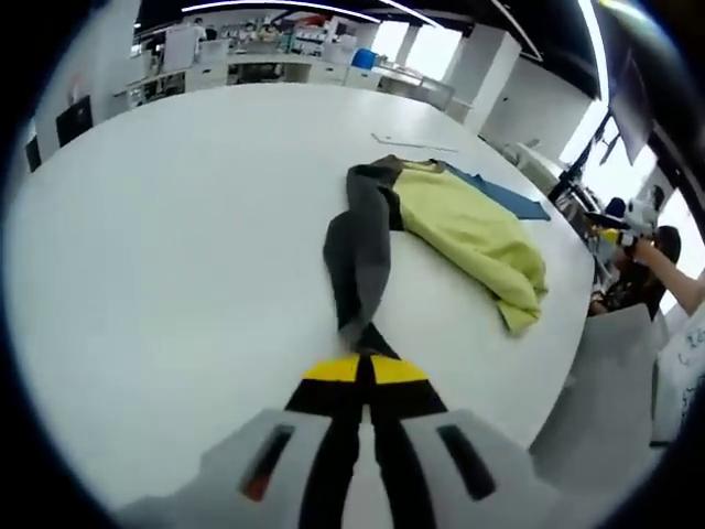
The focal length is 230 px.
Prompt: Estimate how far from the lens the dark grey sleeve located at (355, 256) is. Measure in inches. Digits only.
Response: 8.9

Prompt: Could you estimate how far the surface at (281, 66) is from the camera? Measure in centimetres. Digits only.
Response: 219.3

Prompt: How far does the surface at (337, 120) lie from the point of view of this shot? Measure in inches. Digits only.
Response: 19.6

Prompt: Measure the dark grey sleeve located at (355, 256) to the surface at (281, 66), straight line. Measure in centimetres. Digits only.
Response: 342.0

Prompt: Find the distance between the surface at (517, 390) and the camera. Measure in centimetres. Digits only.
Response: 19.1

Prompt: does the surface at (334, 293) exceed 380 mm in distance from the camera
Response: no

